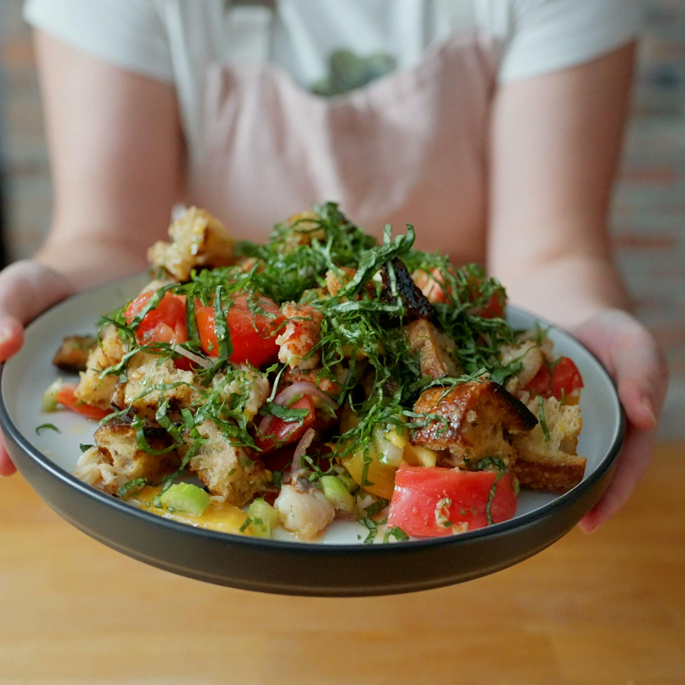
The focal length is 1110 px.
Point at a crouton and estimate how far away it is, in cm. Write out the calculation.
Pixel: (471, 423)
Opposite edges: (412, 433), (536, 422)
Apparent size = √((536 − 412)² + (433 − 422)²) = 124 px
Real size ≈ 5.2 cm
Depth = focal length × real size ÷ apparent size = 1110 × 5.2 ÷ 124 = 46.5 cm
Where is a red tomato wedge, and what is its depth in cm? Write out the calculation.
Pixel: (449, 499)
Opposite edges: (390, 503), (516, 497)
Apparent size = √((516 − 390)² + (503 − 497)²) = 126 px
Real size ≈ 5.2 cm
Depth = focal length × real size ÷ apparent size = 1110 × 5.2 ÷ 126 = 45.8 cm
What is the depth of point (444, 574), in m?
0.435
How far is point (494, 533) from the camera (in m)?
0.430
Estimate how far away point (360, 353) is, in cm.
49.3
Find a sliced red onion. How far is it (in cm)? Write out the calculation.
Pixel: (303, 390)
Opposite edges: (279, 392), (334, 400)
Apparent size = √((334 − 279)² + (400 − 392)²) = 56 px
Real size ≈ 2.4 cm
Depth = focal length × real size ÷ apparent size = 1110 × 2.4 ÷ 56 = 47.6 cm
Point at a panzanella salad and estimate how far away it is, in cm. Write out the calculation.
Pixel: (319, 388)
Opposite edges: (56, 363), (578, 408)
Apparent size = √((578 − 56)² + (408 − 363)²) = 524 px
Real size ≈ 23.3 cm
Depth = focal length × real size ÷ apparent size = 1110 × 23.3 ÷ 524 = 49.4 cm
